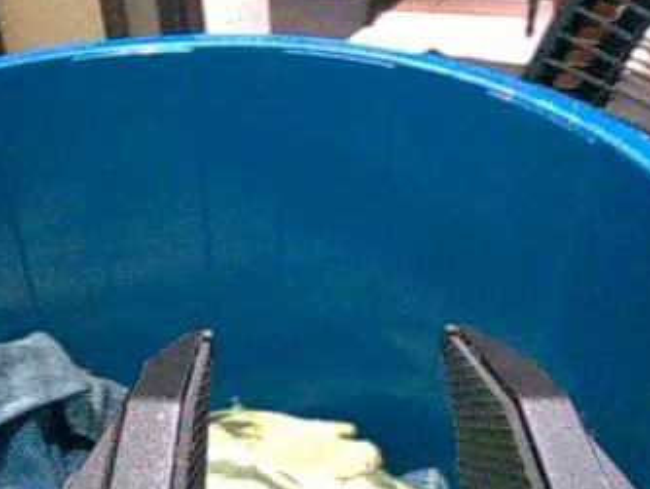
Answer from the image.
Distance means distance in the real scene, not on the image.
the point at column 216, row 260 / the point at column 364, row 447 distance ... 10 centimeters
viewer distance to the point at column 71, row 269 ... 34 centimeters
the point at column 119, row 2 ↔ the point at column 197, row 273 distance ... 81 centimeters
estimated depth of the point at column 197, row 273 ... 34 centimeters
